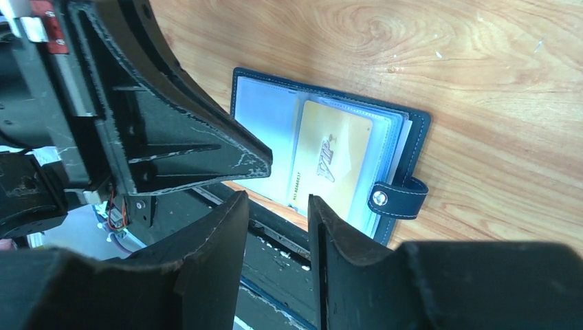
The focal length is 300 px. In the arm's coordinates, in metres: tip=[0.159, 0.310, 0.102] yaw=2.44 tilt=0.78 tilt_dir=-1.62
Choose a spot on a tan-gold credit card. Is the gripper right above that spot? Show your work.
Tan-gold credit card: at (335, 130)
Going straight down, the gripper lands at: (333, 163)
Offset right in the image ≈ 0.001 m
Offset up in the image ≈ 0.023 m
Image right, in the arm's axes = (cos(yaw), sin(yaw)) = (cos(2.44), sin(2.44)) = (-0.764, 0.645)
Image up, in the arm's axes = (-sin(yaw), cos(yaw)) = (-0.645, -0.764)
Move = offset right × image right + offset up × image up = 0.001 × (-0.764, 0.645) + 0.023 × (-0.645, -0.764) = (-0.016, -0.017) m
Goal = tip + move = (0.159, 0.310) + (-0.016, -0.017) = (0.143, 0.293) m
Distance to move = √((-0.016)² + (-0.017)²) = 0.023 m
Lined up (within 0.02 m)? 0.023 ≥ 0.02, so no
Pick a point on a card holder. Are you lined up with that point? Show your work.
Card holder: at (266, 92)
Going straight down, the gripper lands at: (333, 163)
Offset right in the image ≈ -0.060 m
Offset up in the image ≈ 0.048 m
Image right, in the arm's axes = (cos(yaw), sin(yaw)) = (cos(2.44), sin(2.44)) = (-0.764, 0.645)
Image up, in the arm's axes = (-sin(yaw), cos(yaw)) = (-0.645, -0.764)
Move = offset right × image right + offset up × image up = -0.060 × (-0.764, 0.645) + 0.048 × (-0.645, -0.764) = (0.015, -0.075) m
Goal = tip + move = (0.159, 0.310) + (0.015, -0.075) = (0.174, 0.235) m
Distance to move = √(0.015² + (-0.075)²) = 0.076 m
Lined up (within 0.02 m)? 0.076 ≥ 0.02, so no
